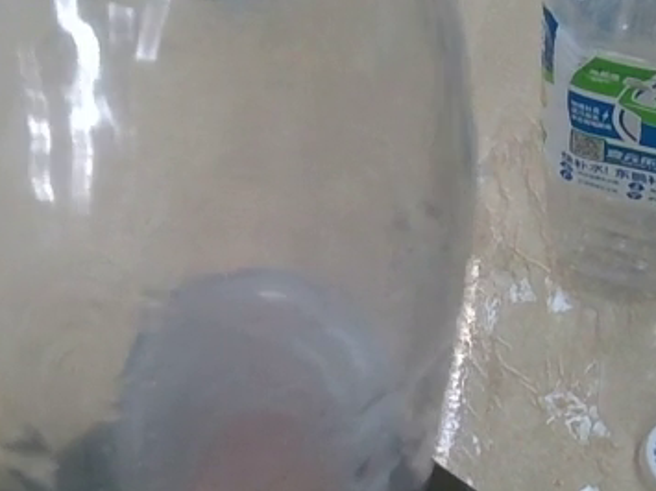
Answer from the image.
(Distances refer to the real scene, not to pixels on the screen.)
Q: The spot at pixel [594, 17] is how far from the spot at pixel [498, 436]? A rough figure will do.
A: 16 cm
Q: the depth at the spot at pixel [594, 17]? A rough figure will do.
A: 18 cm
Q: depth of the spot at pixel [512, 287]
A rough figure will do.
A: 30 cm
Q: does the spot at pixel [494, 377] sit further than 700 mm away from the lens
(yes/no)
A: No
